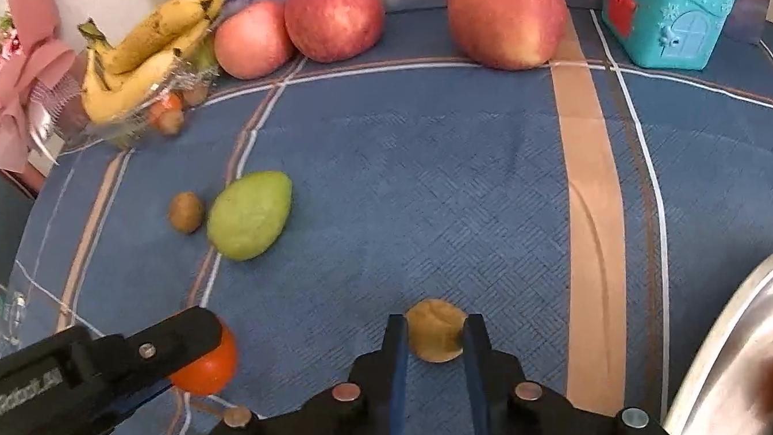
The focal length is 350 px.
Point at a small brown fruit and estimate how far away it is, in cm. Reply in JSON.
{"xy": [434, 328], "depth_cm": 13.0}
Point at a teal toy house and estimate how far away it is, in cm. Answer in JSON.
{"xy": [666, 3], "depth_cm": 14.0}
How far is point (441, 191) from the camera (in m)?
0.169
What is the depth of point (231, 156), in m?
0.215
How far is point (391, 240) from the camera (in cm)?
16.4
